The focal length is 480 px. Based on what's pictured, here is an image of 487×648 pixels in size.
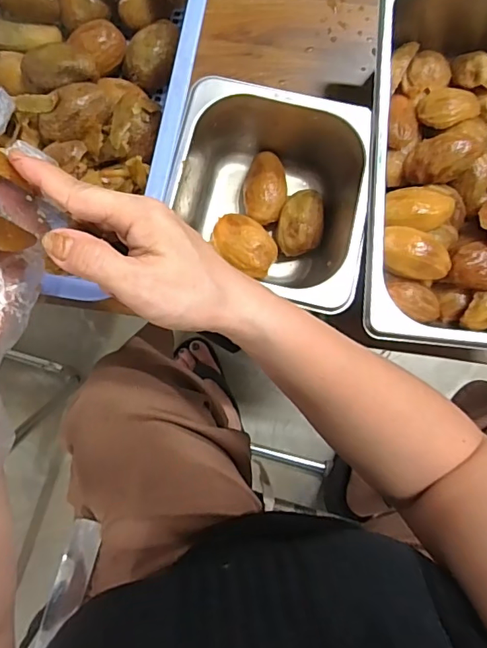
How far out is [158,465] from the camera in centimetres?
45.3

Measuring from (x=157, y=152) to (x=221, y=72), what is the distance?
18.9cm

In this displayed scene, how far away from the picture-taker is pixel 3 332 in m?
0.277

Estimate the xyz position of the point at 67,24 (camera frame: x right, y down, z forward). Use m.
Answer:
(-0.175, -0.298, 0.433)

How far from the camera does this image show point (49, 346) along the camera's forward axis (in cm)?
90.7

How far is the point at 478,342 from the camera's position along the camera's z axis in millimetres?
359

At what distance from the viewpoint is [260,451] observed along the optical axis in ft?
2.961

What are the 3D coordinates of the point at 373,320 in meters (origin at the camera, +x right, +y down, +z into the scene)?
(0.095, -0.005, 0.364)

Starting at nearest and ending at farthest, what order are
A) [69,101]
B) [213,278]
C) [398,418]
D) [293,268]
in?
[213,278] < [398,418] < [69,101] < [293,268]

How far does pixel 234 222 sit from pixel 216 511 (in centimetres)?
27.6

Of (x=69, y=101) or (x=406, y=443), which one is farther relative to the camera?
(x=69, y=101)

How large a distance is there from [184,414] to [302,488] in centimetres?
49.3

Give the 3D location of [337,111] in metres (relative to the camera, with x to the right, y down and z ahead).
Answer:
(0.078, -0.177, 0.382)

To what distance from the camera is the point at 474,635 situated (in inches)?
9.49

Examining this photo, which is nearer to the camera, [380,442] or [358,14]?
[380,442]

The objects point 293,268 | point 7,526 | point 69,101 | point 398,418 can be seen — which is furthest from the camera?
point 293,268

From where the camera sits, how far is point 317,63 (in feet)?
1.570

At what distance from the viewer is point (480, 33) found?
1.509 ft

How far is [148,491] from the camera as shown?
0.444 metres

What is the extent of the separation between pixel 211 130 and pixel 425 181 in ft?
0.654

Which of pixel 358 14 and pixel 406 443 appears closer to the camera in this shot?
pixel 406 443

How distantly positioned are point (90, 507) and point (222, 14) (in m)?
0.516

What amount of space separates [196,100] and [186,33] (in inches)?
2.02
